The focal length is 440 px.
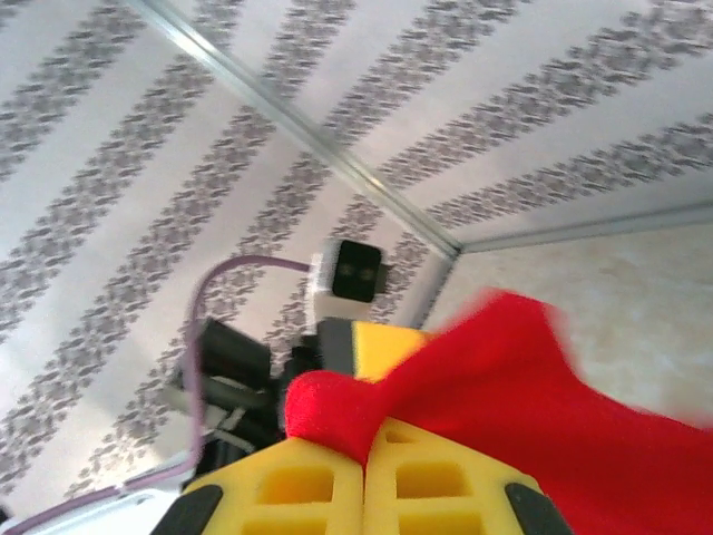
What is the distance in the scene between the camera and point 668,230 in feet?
1.690

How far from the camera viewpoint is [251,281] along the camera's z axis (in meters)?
0.804

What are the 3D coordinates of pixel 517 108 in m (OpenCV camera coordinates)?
(0.203, -0.207, 0.551)

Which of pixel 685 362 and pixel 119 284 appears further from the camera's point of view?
pixel 119 284

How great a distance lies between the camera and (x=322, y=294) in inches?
11.97

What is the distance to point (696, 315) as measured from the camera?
1.410ft

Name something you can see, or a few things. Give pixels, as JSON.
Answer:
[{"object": "inside-out t-shirt", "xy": [514, 379]}]

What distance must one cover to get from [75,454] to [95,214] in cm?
38.1

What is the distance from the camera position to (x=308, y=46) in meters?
0.651

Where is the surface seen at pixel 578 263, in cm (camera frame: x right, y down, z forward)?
(30.8, -1.2, 60.5)

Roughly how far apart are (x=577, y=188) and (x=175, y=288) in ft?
2.143

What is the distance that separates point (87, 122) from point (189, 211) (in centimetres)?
20.7

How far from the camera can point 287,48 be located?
2.224 feet

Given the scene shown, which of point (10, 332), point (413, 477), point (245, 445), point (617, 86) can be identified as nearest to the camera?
point (413, 477)

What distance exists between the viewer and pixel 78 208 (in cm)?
69.3

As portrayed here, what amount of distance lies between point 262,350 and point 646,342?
39.6cm

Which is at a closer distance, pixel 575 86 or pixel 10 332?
pixel 575 86

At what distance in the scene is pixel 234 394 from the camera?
31.8 centimetres
